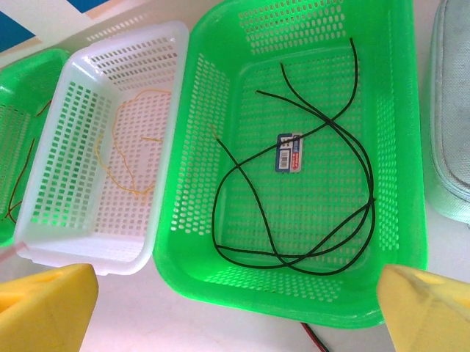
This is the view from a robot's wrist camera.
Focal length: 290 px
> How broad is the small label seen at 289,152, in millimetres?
Around 33 mm across.
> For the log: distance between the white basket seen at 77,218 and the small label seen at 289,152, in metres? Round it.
0.37 m
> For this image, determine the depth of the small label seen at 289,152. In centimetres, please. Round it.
Estimated at 38 cm.
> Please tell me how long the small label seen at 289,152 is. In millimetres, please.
About 53 mm, I think.
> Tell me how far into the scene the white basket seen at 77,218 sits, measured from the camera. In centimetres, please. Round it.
It's about 49 cm away.
